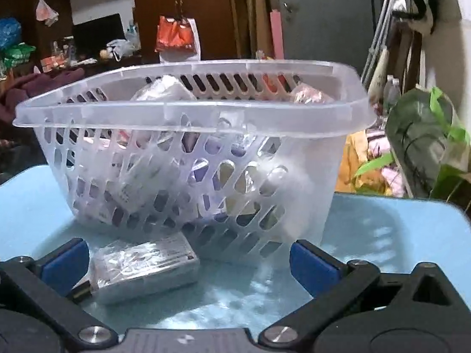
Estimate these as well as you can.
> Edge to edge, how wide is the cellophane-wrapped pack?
My estimate is 3.7 centimeters.
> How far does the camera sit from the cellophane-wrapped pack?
20.3 centimeters from the camera.
